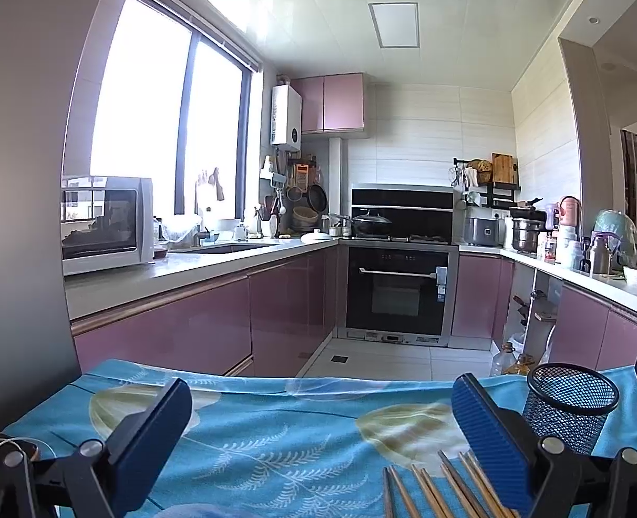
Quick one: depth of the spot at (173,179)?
Approximately 1.67 metres.
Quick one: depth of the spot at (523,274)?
Approximately 1.70 metres.
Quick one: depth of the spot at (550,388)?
Approximately 0.22 metres.
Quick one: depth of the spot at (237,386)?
Approximately 0.37 metres.
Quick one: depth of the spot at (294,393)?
Approximately 0.36 metres.
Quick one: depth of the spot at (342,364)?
Approximately 2.04 metres.
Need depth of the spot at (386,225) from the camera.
Approximately 2.59 metres.
